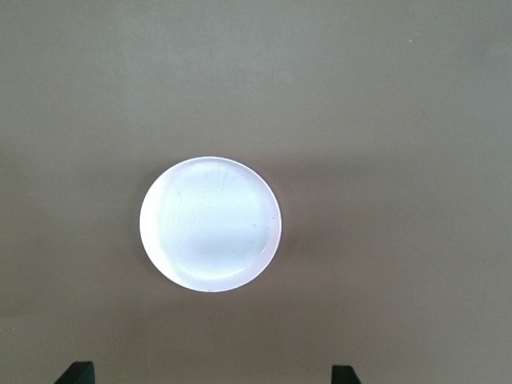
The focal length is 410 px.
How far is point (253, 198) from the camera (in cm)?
53.7
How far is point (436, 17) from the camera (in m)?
0.481
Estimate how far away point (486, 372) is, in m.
0.627
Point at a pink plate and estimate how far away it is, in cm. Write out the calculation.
Location: (211, 222)
Edge pixels: (139, 224), (281, 224)
Span in the image = 281 - 139 = 142 px
Real span ≈ 18.6 cm
Depth = focal length · real span / span in the image = 410 · 18.6 / 142 = 53.7 cm
